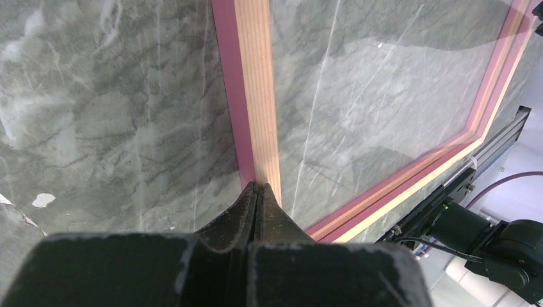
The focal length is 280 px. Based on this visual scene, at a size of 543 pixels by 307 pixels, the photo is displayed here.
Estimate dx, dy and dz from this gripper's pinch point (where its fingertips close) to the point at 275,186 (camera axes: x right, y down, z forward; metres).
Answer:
(0.008, -0.001, 0.000)

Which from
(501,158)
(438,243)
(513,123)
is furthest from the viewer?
(501,158)

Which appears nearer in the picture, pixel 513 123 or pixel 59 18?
pixel 59 18

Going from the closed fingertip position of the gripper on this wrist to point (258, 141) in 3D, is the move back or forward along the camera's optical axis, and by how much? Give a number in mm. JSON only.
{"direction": "back", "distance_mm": 19}

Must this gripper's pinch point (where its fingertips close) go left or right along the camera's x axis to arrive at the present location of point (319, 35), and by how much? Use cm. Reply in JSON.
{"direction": "right", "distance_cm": 3.3}

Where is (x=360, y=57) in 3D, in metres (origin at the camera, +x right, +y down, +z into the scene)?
(0.058, -0.063, 0.178)

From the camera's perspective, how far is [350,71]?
7.04 inches

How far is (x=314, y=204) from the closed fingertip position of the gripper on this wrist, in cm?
8.9

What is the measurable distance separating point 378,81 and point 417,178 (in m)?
0.16

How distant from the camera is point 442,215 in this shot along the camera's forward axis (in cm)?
39.9

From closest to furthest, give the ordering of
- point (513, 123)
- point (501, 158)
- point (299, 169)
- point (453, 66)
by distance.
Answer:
point (299, 169) < point (453, 66) < point (513, 123) < point (501, 158)

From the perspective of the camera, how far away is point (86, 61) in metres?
0.10

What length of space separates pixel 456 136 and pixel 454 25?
16.6 centimetres

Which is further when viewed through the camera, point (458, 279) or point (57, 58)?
point (458, 279)

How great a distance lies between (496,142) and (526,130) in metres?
0.12

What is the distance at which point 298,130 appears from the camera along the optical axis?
17.5 cm

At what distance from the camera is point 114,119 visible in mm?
111

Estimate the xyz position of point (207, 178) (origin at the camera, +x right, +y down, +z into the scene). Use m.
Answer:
(-0.034, 0.013, 0.151)

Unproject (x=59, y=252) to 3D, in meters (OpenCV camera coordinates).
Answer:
(-0.025, 0.012, 0.032)

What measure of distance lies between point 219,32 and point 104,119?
0.06 meters

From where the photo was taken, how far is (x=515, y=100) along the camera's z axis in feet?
1.42

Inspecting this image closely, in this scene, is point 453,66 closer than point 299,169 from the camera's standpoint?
No

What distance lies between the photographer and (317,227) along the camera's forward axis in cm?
24.1

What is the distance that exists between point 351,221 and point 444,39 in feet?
0.58

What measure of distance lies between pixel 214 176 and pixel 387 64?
5.75 inches

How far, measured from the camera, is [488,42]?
0.28m

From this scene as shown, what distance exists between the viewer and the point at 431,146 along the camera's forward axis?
313 millimetres
